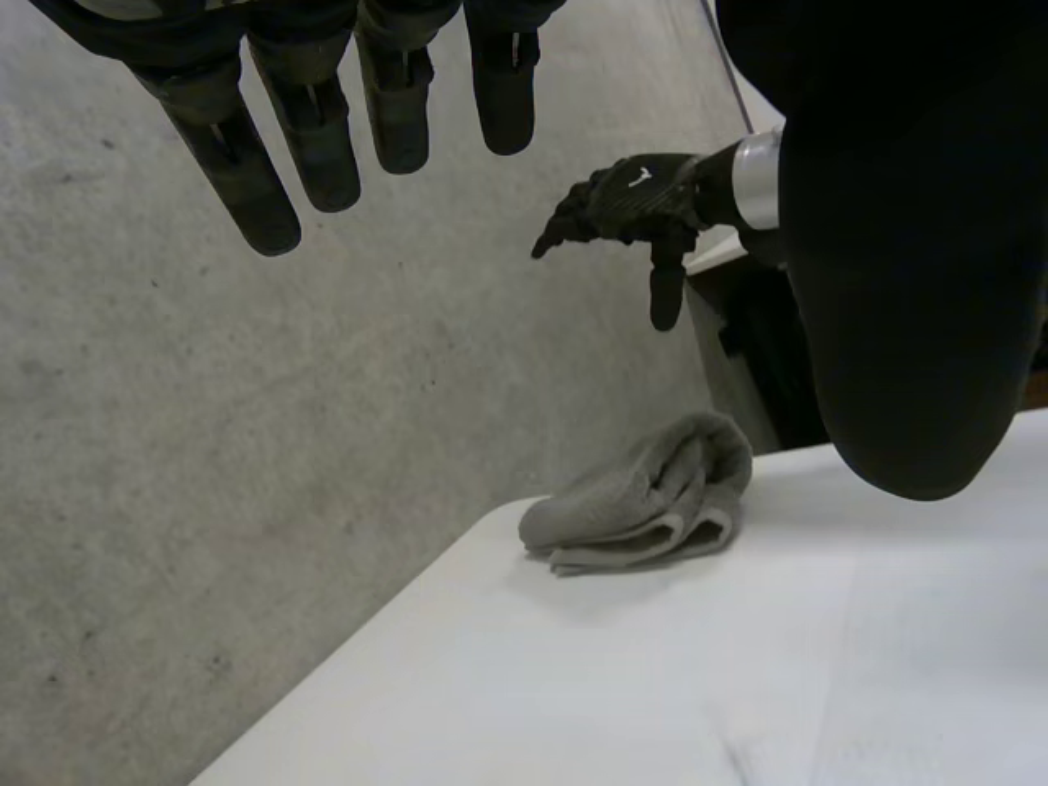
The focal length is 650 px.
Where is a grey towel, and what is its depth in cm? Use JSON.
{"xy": [645, 500], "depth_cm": 56.8}
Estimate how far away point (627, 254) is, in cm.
150.0
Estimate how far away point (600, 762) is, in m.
0.39
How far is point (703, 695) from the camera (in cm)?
41.1
